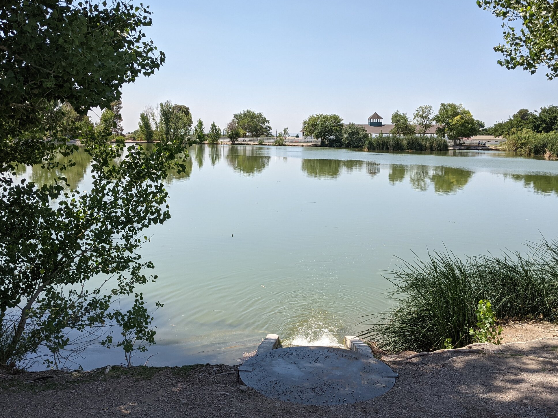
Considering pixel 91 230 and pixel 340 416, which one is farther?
pixel 91 230

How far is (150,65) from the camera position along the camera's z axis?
431 centimetres

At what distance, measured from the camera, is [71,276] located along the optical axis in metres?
4.60

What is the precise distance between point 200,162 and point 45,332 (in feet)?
119

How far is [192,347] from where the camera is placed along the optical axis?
20.8 ft

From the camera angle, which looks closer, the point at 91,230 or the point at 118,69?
the point at 118,69

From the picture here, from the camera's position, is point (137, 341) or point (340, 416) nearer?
point (340, 416)

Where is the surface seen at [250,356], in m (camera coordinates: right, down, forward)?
(-0.36, 1.87, 5.97)

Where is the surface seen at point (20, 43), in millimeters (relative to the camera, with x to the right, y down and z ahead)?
(-1840, -1180, 3370)

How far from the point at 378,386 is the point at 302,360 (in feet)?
2.99

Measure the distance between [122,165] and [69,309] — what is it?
1536 millimetres

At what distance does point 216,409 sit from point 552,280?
18.2 ft

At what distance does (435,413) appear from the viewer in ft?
12.5

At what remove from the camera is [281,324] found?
7.15m

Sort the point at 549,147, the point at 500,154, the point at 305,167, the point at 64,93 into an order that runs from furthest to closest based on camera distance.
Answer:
the point at 500,154
the point at 549,147
the point at 305,167
the point at 64,93

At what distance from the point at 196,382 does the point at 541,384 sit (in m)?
3.18

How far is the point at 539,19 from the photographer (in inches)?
265

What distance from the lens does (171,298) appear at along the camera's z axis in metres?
8.14

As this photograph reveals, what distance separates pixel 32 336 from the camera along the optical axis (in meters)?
4.70

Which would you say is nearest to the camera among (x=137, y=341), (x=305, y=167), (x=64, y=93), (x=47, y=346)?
(x=64, y=93)

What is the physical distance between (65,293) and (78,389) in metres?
3.88

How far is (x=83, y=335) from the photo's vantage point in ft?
20.9

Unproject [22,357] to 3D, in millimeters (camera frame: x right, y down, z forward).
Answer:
(-2679, 1549, 4996)
